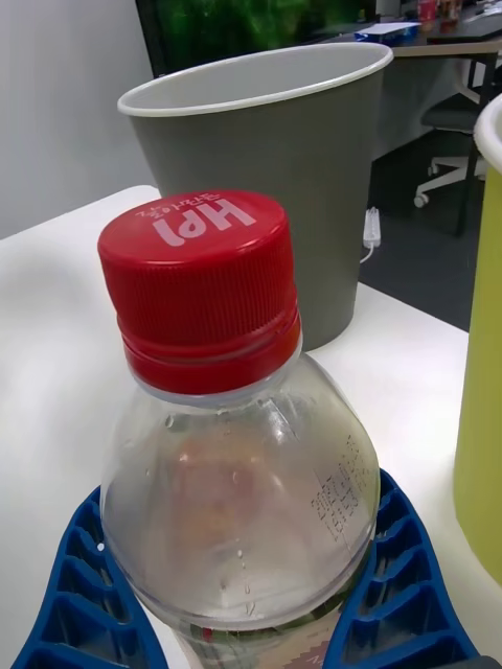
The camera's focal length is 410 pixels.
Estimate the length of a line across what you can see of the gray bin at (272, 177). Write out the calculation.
Actual size ~ 17.5 cm
Edge pixels: (149, 167), (366, 200)
Apparent size = sqrt((366 - 149)**2 + (200 - 167)**2) = 219 px
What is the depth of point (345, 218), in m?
0.325
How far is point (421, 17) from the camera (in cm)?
176.4
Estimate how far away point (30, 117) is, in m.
1.390
